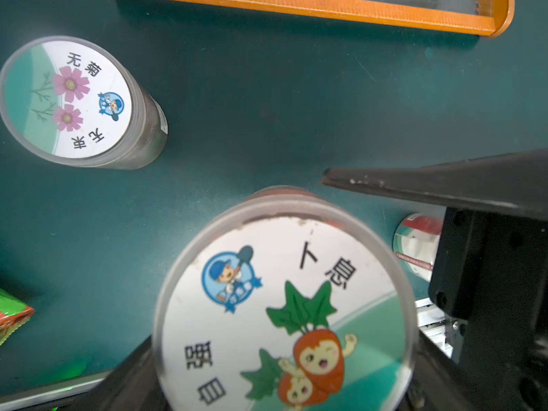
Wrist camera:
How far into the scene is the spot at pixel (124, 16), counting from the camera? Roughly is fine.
The camera is 0.24m from the spot at pixel (124, 16).
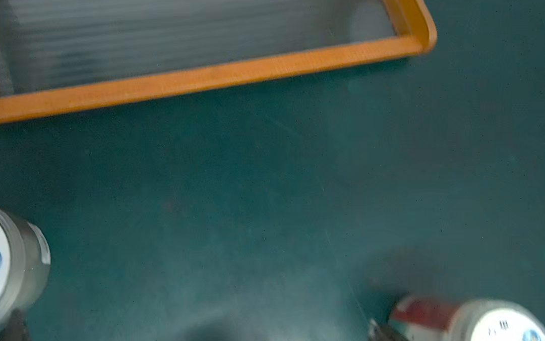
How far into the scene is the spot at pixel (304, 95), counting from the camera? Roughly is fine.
The camera is 0.40m from the spot at pixel (304, 95).
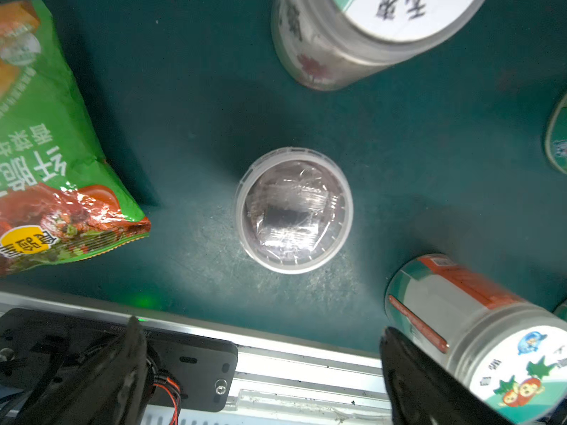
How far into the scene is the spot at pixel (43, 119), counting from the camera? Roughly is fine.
The camera is 0.12m from the spot at pixel (43, 119).
